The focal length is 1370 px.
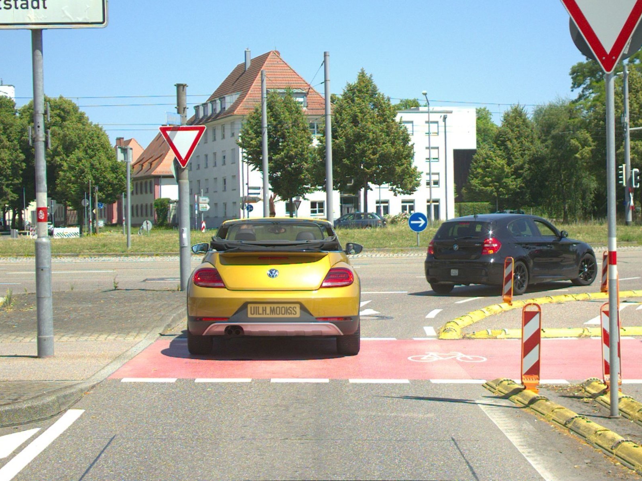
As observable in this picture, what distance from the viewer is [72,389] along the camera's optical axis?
1134cm

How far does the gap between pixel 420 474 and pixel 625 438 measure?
1973mm

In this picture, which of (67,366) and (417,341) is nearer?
(67,366)

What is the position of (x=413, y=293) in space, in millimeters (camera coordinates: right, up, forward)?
(1694, -965, 25037)

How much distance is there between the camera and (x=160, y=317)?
18.1m

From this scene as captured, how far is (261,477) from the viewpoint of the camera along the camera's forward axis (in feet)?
25.7

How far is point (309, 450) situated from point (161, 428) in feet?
4.55

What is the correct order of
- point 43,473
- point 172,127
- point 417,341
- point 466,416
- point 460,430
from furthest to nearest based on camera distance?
point 172,127 → point 417,341 → point 466,416 → point 460,430 → point 43,473

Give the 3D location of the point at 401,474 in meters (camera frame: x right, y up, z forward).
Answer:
(0.47, -1.38, 8.13)

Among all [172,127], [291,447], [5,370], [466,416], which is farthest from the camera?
[172,127]

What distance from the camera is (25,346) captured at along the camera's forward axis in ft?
52.0

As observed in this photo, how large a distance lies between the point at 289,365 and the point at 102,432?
13.9ft

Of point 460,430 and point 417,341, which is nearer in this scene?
point 460,430

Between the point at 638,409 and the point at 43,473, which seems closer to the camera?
the point at 43,473

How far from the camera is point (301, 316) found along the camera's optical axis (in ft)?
44.1

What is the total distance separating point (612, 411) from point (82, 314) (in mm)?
10143

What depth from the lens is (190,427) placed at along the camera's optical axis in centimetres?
971

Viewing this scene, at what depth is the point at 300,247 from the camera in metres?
13.9

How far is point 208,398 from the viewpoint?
36.6 ft

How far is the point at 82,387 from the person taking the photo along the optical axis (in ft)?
38.3

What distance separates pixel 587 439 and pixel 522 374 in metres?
3.60

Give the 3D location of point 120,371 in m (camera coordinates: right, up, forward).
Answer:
(-1.90, -1.24, 13.07)

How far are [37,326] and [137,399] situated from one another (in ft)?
22.2
